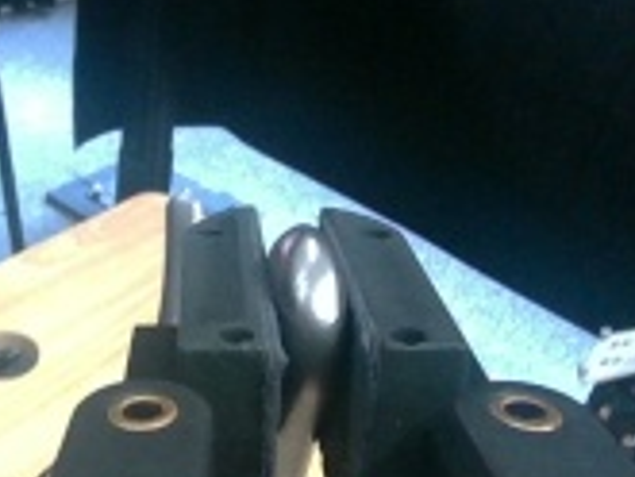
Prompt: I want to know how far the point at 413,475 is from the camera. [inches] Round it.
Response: 3

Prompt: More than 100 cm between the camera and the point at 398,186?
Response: Yes

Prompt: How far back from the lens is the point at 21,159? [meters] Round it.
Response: 1.87

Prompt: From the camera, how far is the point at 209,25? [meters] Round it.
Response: 1.68

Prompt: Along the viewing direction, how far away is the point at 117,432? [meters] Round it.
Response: 0.07

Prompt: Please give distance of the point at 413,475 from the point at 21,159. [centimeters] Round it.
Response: 193

